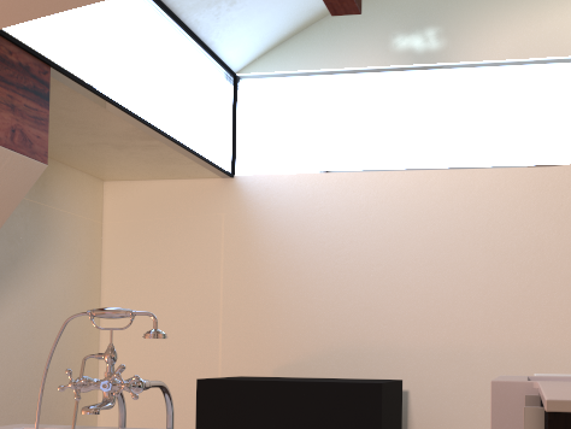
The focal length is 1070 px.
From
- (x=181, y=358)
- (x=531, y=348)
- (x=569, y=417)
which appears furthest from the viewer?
(x=181, y=358)

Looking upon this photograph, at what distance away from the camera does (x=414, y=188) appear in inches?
235

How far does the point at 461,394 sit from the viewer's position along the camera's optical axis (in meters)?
5.75

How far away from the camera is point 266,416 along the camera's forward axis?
4.84 m

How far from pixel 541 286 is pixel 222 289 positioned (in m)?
1.77

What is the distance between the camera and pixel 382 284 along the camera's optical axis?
19.4ft

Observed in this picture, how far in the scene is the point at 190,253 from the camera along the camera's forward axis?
6198 mm

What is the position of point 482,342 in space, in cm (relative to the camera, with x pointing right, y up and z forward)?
(106, -69, 576)

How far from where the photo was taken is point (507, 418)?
1790 mm

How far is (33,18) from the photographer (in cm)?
289

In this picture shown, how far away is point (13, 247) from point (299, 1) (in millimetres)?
2035

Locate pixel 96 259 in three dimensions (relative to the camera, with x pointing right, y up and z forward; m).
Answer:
(-1.11, -0.27, 6.24)

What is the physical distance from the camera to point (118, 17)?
4.67 metres

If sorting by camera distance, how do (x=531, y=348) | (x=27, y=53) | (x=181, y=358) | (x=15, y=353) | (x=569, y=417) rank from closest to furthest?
(x=569, y=417) → (x=27, y=53) → (x=15, y=353) → (x=531, y=348) → (x=181, y=358)

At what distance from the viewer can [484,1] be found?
20.0 feet

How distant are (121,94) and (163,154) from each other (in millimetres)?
914

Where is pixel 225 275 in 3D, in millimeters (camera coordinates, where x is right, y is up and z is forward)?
(-344, -351, 6132)

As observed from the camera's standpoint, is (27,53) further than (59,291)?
No

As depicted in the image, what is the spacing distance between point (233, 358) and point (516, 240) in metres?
1.70

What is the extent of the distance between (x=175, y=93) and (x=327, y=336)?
5.28 ft

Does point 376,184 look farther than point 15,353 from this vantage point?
Yes

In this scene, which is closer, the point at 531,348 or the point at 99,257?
the point at 531,348

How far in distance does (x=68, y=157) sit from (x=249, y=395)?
1685 mm
